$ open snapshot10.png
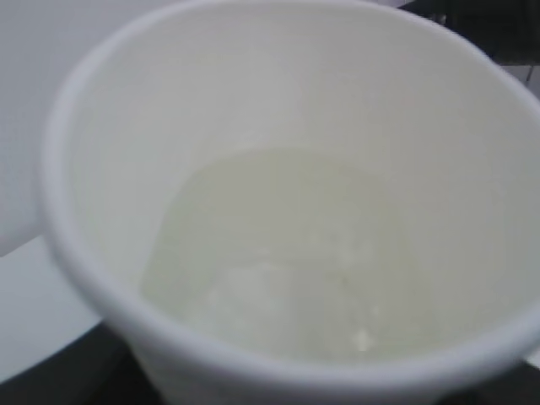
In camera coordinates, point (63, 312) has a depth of thirty-five centimetres.
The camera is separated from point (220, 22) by ten centimetres.
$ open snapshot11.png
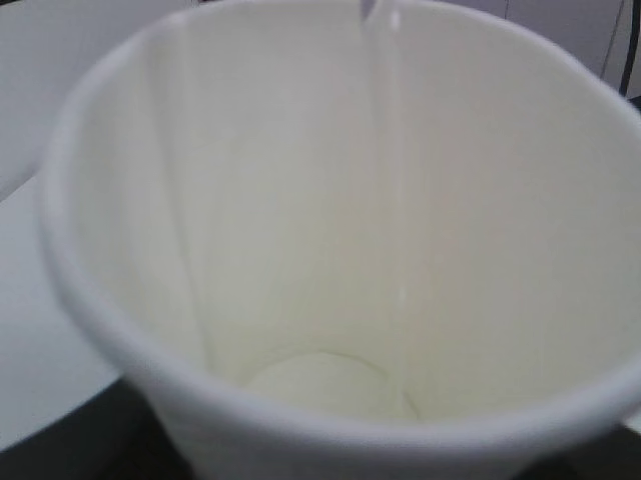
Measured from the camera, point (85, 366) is thirty-five centimetres away.
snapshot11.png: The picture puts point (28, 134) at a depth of fifty-eight centimetres.
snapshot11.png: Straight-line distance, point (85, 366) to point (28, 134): thirty-five centimetres.
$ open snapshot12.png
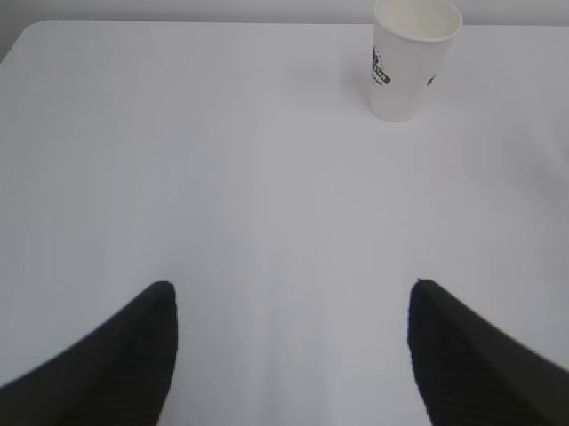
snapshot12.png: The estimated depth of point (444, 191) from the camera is forty-five centimetres.
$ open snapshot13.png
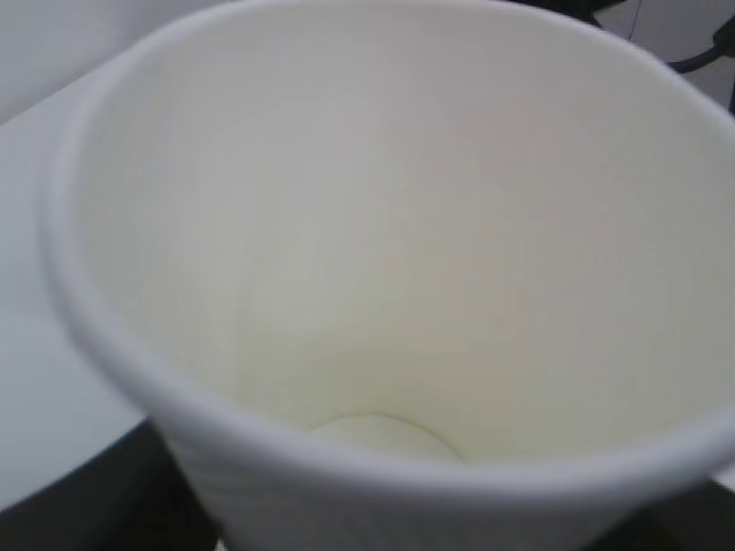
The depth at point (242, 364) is twelve centimetres.
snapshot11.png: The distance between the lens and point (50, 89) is fifty-nine centimetres.
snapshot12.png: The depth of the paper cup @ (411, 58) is forty-three centimetres.
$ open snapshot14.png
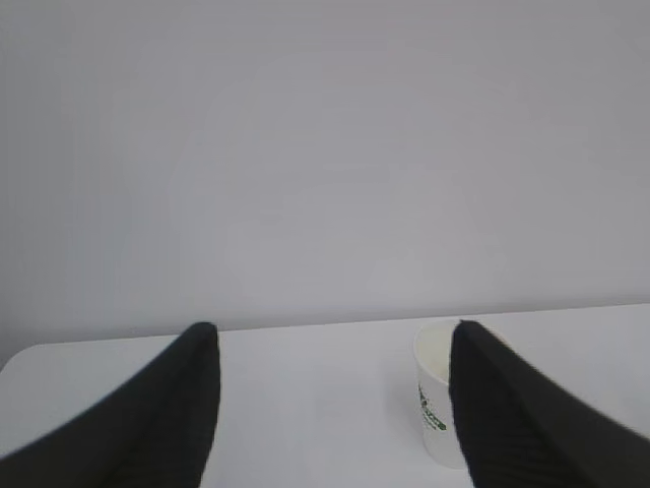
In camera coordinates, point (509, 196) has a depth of fifty-seven centimetres.
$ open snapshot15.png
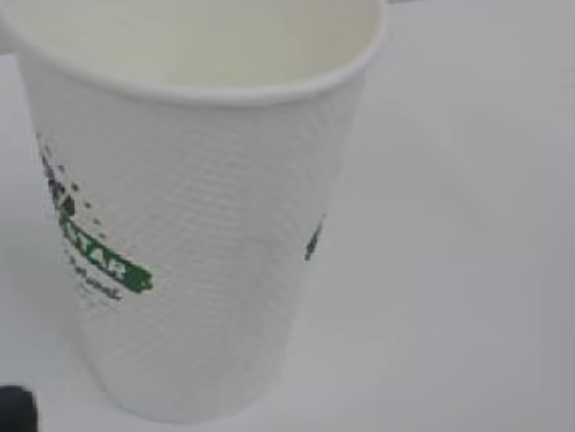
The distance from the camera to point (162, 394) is twenty-six centimetres.
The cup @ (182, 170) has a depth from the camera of twenty centimetres.
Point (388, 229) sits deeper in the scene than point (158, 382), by eight centimetres.
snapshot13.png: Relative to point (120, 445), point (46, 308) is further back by twenty-three centimetres.
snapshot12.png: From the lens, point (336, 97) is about fifty-three centimetres away.
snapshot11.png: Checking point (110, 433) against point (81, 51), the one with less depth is point (110, 433).
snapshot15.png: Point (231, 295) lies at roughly twenty-four centimetres from the camera.
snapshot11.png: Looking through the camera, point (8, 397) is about thirty-three centimetres away.
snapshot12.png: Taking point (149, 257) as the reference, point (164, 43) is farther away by twenty centimetres.
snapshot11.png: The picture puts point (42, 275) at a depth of forty-four centimetres.
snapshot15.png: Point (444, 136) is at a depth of thirty-eight centimetres.
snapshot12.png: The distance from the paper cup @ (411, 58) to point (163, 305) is thirty-nine centimetres.
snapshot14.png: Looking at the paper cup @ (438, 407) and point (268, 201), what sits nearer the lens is the paper cup @ (438, 407).
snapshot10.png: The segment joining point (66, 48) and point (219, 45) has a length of thirty-nine centimetres.
